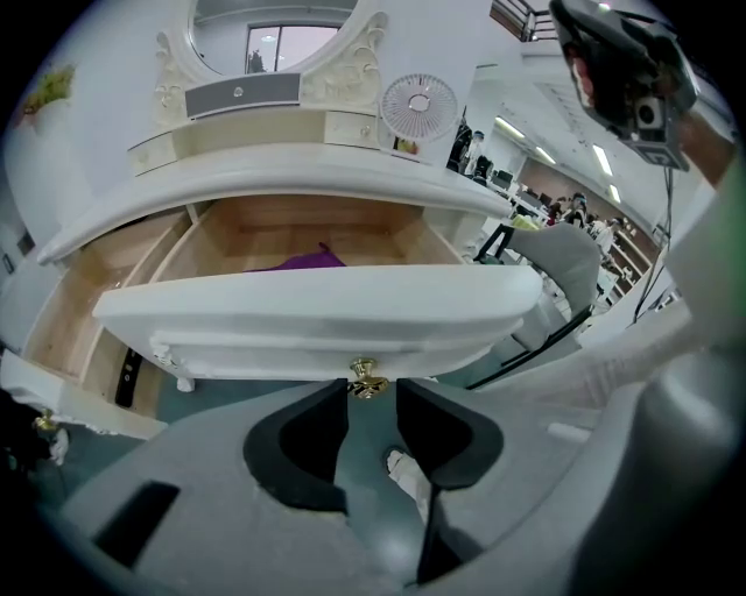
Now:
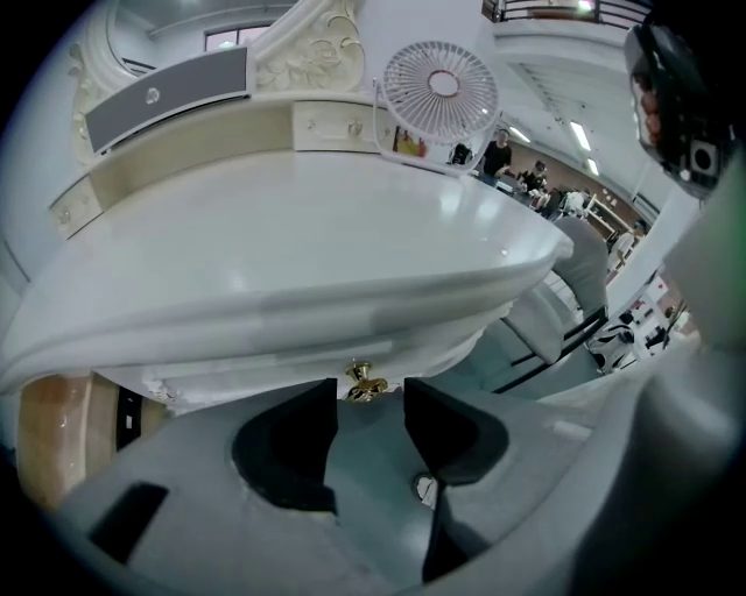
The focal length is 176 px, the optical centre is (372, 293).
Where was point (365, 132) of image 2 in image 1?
[371, 134]
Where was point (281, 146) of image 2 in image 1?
[315, 139]
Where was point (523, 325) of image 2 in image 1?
hidden
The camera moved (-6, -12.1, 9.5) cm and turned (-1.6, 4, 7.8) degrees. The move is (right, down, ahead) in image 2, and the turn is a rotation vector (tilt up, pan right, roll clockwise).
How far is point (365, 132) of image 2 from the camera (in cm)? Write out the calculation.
Match in image 1: (371, 134)
Lens distortion: too large to triangulate
Depth: about 21.4 cm
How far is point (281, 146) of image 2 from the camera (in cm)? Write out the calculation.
Match in image 1: (315, 139)
Lens distortion: too large to triangulate
Depth: about 22.1 cm
